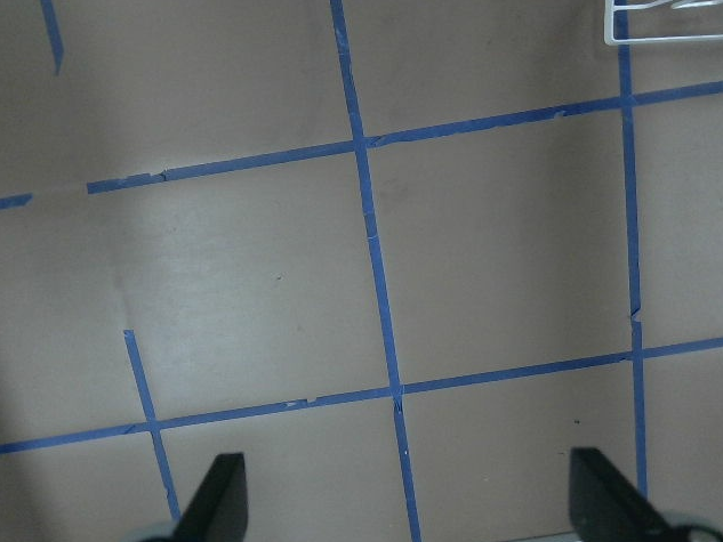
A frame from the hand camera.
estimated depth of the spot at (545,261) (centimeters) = 49.7
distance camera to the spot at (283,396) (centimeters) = 52.7
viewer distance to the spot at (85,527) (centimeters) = 56.3
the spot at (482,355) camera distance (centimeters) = 51.7
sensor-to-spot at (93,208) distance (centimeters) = 48.8
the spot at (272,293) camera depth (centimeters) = 50.5
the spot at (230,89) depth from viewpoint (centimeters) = 46.5
